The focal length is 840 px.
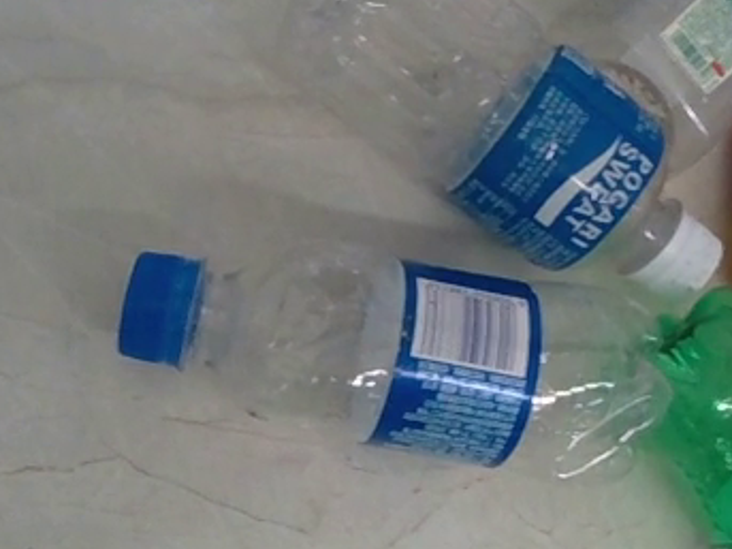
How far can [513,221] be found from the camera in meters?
0.265

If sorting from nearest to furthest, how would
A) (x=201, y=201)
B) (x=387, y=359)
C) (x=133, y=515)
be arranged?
1. (x=387, y=359)
2. (x=133, y=515)
3. (x=201, y=201)

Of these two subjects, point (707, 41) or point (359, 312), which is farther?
point (707, 41)

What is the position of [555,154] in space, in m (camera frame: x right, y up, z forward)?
(0.057, 0.036, 0.249)

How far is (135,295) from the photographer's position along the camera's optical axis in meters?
0.226

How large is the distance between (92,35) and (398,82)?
10.1 centimetres

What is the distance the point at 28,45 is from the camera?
27.1 centimetres

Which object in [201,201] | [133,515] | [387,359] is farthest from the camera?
[201,201]

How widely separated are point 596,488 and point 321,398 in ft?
0.400

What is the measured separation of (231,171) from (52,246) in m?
0.059

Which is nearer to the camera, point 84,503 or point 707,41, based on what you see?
point 84,503

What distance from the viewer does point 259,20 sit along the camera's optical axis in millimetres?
298

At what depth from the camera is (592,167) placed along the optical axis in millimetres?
249

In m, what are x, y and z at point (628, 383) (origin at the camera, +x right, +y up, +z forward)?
(0.077, -0.032, 0.240)

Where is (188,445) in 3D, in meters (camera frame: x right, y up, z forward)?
(-0.052, -0.051, 0.253)

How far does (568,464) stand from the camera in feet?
0.787

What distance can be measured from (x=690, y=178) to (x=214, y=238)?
0.197 metres

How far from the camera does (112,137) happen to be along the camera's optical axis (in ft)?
0.889

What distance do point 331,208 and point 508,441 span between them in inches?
4.01

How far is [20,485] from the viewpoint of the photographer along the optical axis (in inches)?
9.31

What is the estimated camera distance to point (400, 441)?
0.232 meters

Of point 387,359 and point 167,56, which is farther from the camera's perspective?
point 167,56

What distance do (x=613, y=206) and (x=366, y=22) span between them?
0.092 metres
